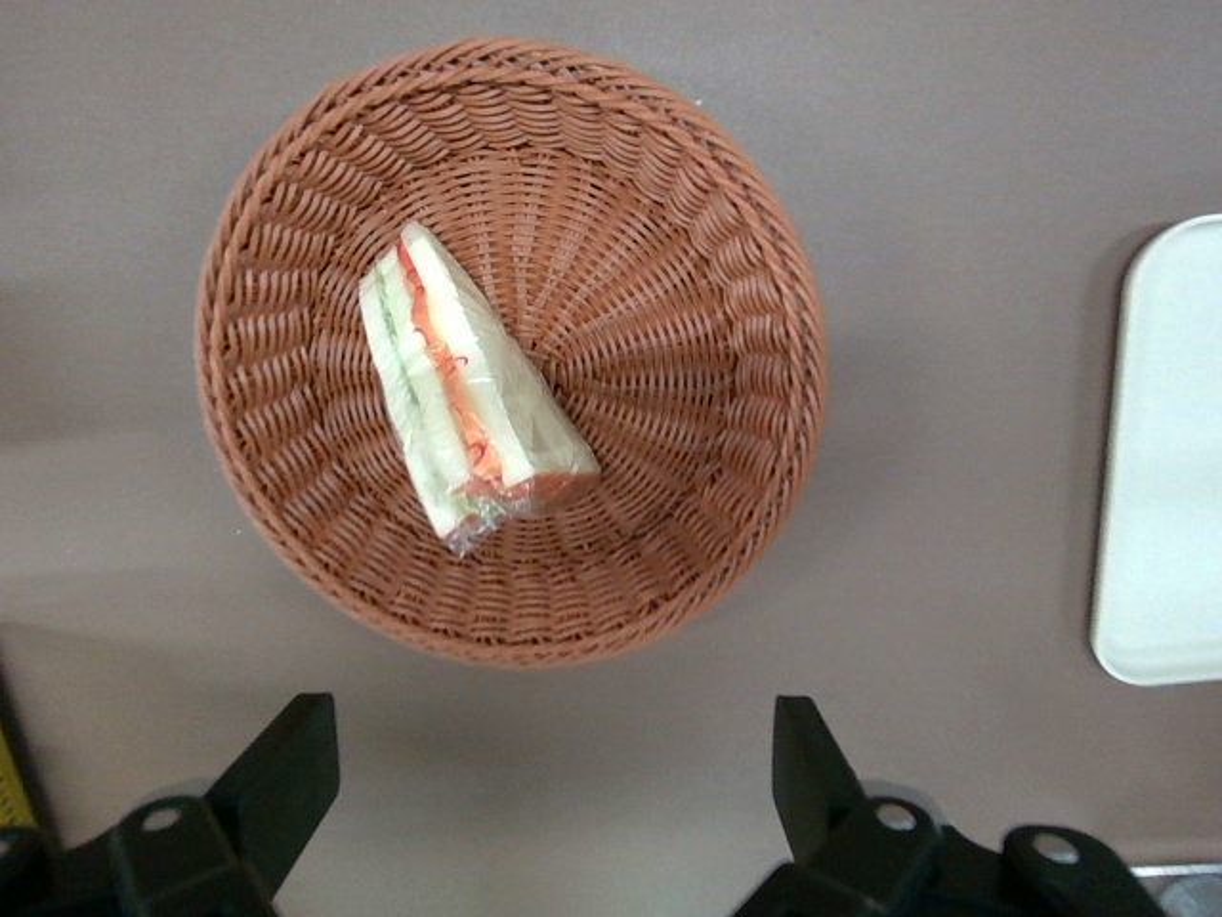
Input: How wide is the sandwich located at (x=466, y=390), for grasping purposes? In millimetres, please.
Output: 63 mm
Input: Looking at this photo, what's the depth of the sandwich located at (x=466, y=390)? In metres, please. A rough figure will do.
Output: 0.30 m
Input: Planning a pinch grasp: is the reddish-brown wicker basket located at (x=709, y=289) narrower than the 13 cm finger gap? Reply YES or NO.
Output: NO
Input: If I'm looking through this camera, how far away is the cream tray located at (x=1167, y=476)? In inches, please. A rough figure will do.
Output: 16 in
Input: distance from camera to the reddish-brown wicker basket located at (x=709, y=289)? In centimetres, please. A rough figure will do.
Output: 37 cm
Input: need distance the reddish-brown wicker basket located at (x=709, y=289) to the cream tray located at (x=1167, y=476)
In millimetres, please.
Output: 276 mm
